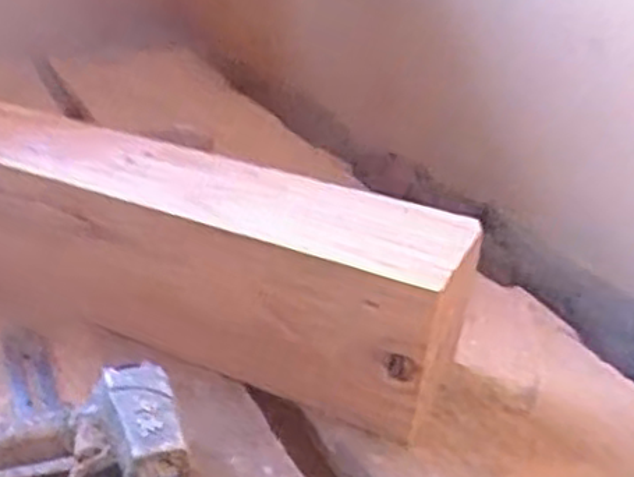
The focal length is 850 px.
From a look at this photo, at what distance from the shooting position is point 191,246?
771mm

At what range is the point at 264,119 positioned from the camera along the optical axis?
1582 millimetres

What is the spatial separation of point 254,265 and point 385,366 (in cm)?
13.7

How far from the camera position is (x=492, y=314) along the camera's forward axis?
990mm

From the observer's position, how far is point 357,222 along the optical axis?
79.6 cm

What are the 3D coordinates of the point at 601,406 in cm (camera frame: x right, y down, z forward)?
(24.7, 15.1, 84.6)

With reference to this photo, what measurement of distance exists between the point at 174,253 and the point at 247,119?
85.5 centimetres

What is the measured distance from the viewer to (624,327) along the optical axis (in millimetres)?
1033

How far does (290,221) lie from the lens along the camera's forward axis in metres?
0.79

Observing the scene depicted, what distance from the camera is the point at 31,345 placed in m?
0.79

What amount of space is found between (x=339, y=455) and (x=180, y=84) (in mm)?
1126

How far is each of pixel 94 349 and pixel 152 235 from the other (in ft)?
0.47

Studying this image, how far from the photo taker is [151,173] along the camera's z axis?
0.86m

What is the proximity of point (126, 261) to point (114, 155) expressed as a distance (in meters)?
0.14

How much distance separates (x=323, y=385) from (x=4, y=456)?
0.28 metres

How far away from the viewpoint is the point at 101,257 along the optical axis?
2.661 feet

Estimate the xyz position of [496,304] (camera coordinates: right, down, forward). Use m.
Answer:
(0.191, 0.073, 1.016)

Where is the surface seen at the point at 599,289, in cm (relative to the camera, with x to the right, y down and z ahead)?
(31.6, 5.8, 108.5)
